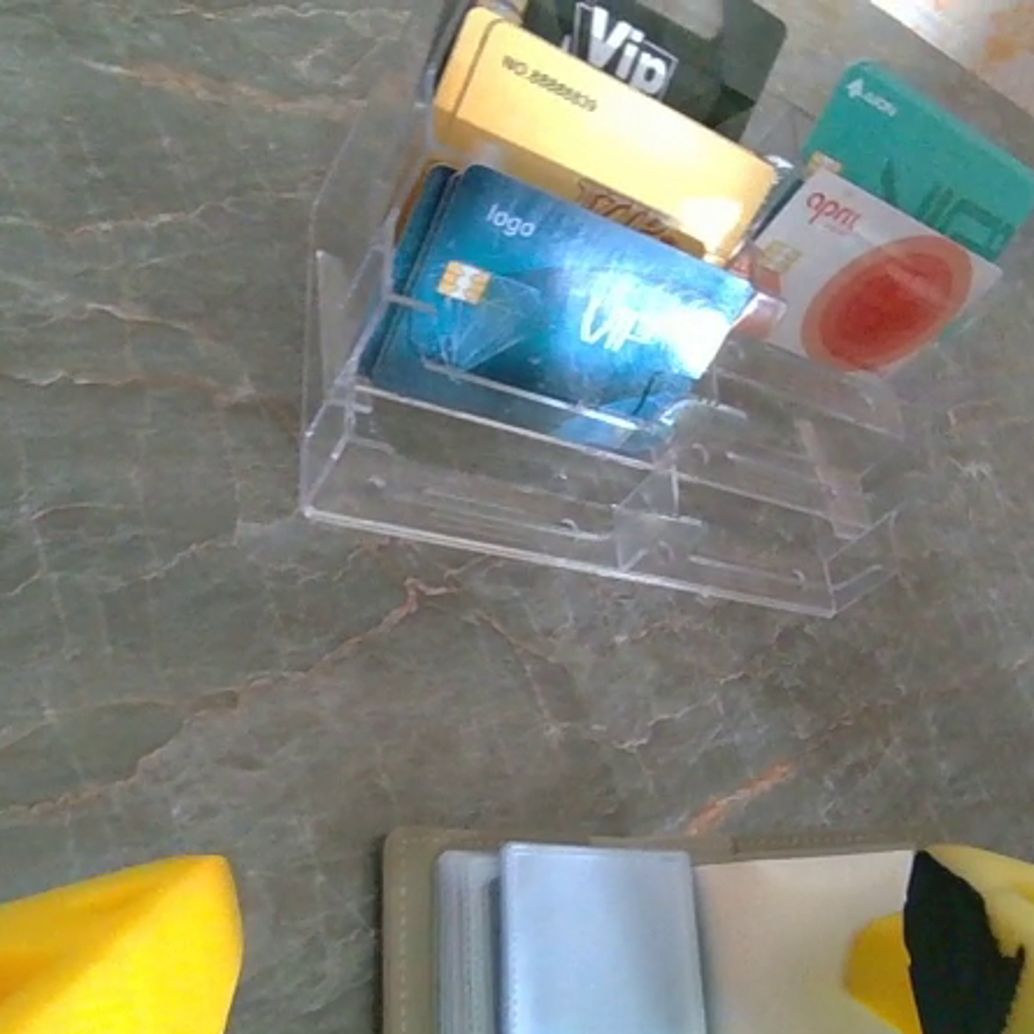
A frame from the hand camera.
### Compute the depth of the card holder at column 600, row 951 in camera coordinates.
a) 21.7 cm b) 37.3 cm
a) 21.7 cm

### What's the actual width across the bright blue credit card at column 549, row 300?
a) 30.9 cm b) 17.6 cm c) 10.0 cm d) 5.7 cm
d) 5.7 cm

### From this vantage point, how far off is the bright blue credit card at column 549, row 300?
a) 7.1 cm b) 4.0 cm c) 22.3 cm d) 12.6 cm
c) 22.3 cm

